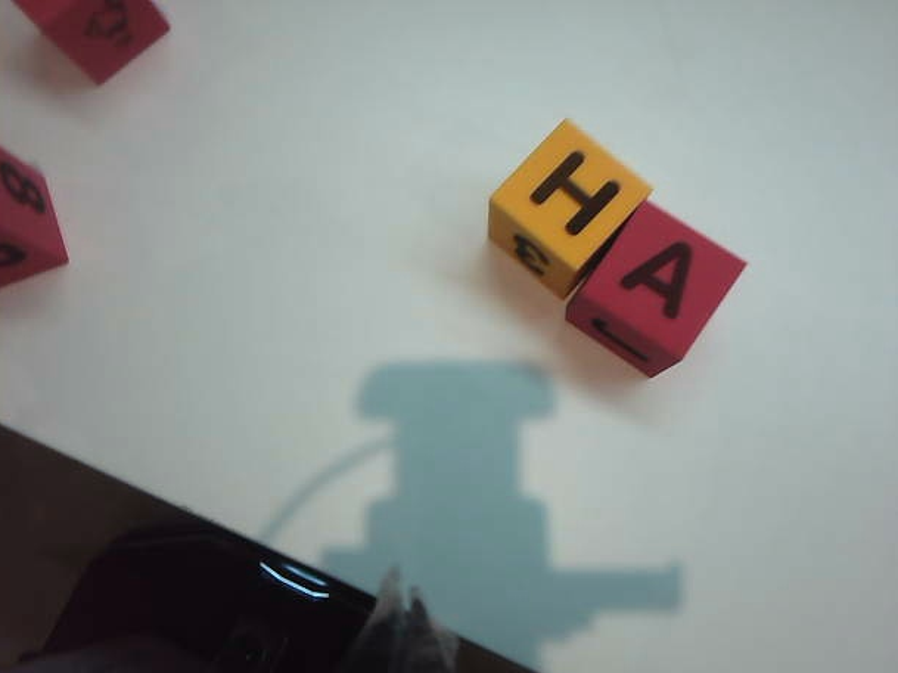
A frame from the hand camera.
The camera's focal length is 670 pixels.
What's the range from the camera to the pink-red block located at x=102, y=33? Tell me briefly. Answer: Close to 33.1 cm.
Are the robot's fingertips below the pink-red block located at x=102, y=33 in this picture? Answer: Yes.
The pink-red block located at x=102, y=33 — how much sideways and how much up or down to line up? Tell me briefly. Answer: That's 17.7 cm left and 4.3 cm up.
